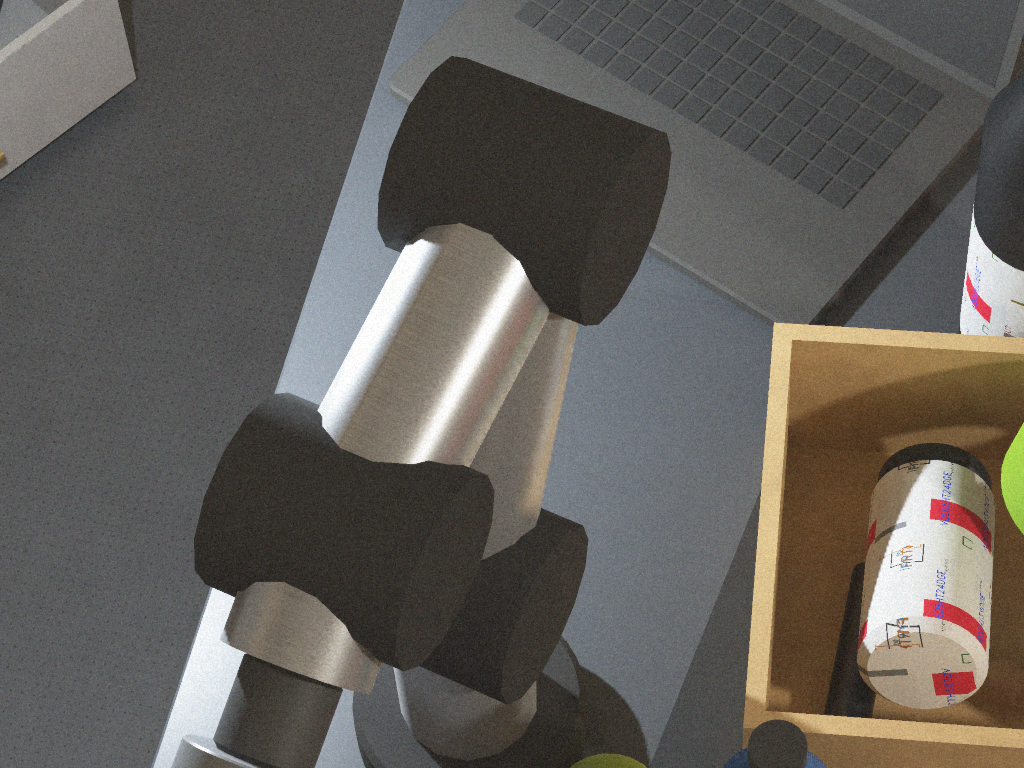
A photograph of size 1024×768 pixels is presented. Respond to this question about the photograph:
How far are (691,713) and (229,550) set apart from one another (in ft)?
1.38

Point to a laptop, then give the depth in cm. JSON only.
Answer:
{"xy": [765, 118], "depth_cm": 207.9}

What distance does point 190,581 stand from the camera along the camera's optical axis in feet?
9.21

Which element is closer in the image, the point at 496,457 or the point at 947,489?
the point at 496,457

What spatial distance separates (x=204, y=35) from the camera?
10.282ft

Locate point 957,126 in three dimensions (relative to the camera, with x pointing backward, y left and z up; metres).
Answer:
(-2.069, -0.284, 0.164)

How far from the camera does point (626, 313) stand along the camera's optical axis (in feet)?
6.62

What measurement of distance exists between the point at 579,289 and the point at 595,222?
0.04m

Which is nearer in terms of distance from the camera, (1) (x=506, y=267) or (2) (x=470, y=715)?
(1) (x=506, y=267)

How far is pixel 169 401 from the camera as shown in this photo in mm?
2909

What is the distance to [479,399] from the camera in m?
1.55

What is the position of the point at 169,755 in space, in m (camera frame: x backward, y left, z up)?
(-1.869, 0.197, -0.214)

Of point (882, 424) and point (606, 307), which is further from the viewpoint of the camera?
point (882, 424)

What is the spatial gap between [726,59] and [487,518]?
0.61 meters

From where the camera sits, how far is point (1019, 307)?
186.4cm

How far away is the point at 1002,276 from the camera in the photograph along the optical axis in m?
1.85

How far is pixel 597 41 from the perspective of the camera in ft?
6.95

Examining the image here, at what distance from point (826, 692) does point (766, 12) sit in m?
0.49
